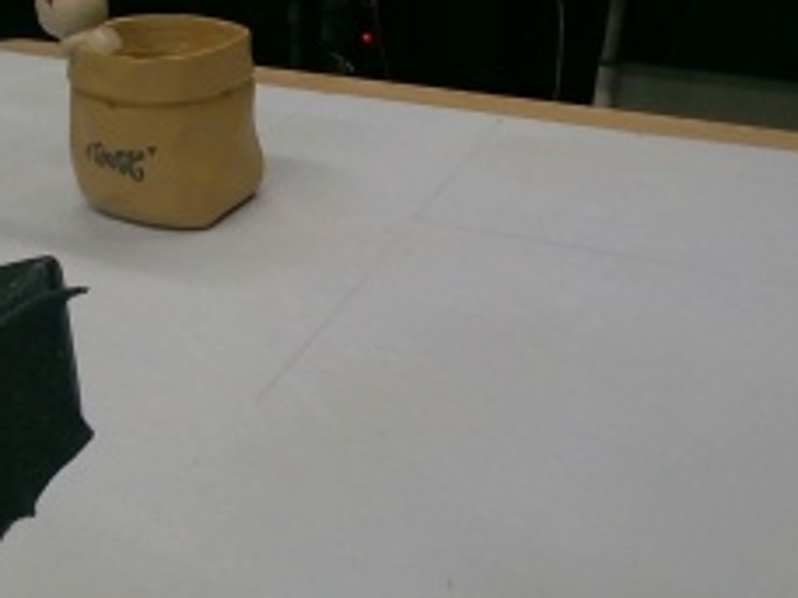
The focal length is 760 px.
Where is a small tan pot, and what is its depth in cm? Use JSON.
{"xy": [166, 148], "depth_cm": 31.0}
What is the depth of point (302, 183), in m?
0.38
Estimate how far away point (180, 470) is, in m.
0.21
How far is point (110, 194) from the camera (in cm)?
33.0
